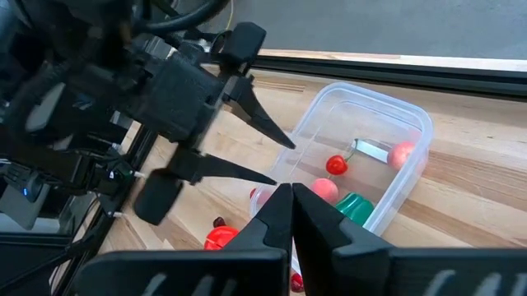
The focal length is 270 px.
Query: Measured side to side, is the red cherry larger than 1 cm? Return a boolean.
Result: true
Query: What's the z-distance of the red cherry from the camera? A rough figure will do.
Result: 32 cm
